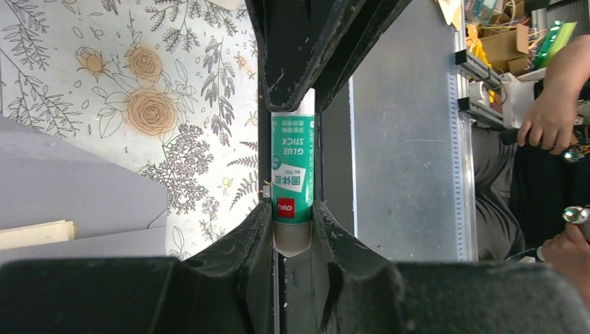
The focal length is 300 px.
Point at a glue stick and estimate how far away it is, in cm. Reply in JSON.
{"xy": [291, 174], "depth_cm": 12.9}
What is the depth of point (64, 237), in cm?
20.9
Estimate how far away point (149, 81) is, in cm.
25.4
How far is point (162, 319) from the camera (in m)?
0.030
